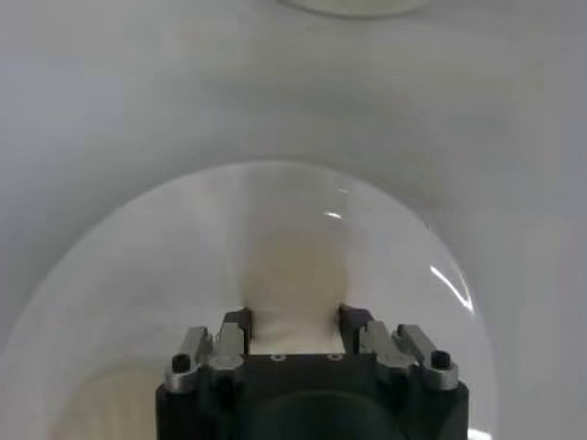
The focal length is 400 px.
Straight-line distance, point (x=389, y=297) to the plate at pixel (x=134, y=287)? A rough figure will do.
17 cm

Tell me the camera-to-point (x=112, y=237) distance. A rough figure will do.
24 cm

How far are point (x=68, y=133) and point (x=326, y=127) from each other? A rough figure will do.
17 cm

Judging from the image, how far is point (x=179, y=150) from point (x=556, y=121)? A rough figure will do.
31 cm

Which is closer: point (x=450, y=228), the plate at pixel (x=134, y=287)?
the plate at pixel (x=134, y=287)

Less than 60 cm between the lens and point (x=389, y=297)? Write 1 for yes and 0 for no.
1

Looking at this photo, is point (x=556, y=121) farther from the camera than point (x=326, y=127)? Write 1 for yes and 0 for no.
1

